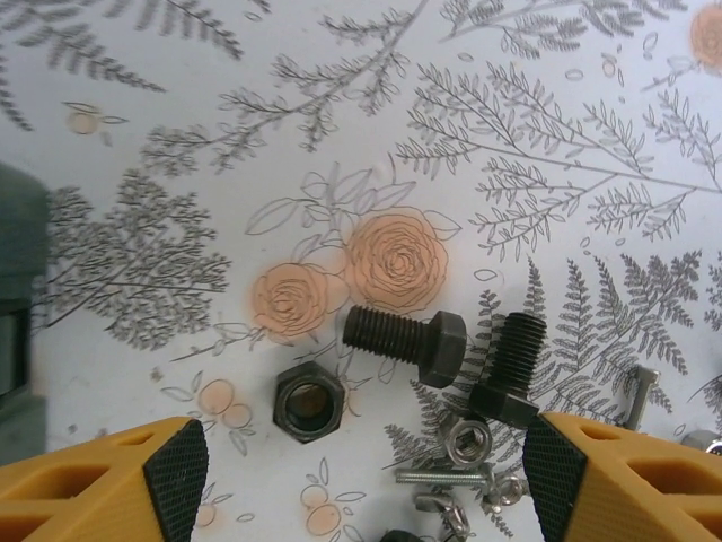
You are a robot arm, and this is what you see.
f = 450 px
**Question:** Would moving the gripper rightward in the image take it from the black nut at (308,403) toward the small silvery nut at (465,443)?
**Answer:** yes

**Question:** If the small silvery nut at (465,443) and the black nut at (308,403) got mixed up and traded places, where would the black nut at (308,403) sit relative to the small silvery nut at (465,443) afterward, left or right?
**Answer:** right

